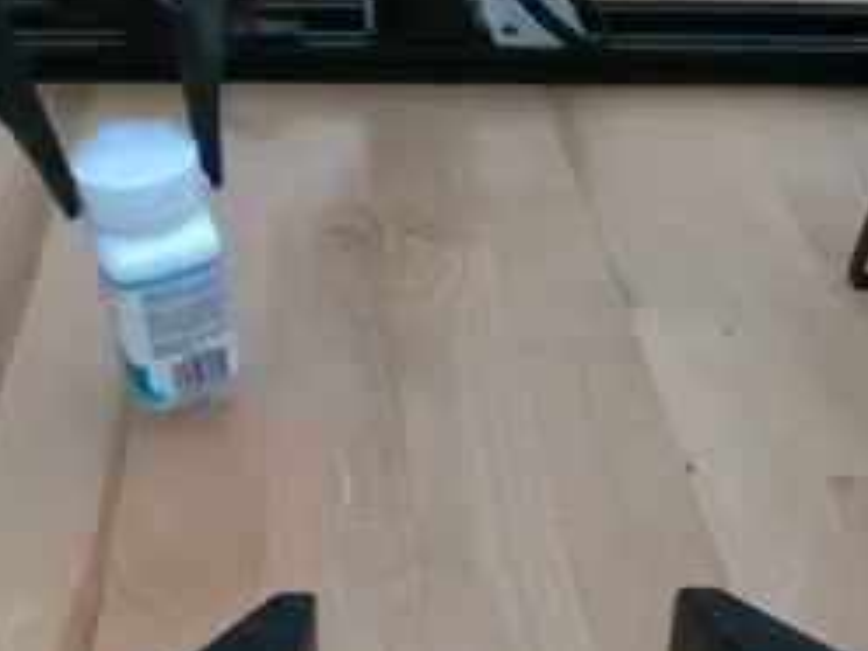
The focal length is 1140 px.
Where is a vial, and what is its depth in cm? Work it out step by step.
Pixel: (148, 225)
Opposite edges: (123, 123), (197, 404)
Apparent size = sqrt((197 - 123)^2 + (404 - 123)^2) = 291 px
True size: about 9.5 cm
Depth = focal length * true size / apparent size = 1140 * 9.5 / 291 = 37.2 cm
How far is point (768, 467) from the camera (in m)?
0.383
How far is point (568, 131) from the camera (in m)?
0.564
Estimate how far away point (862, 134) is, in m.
0.573
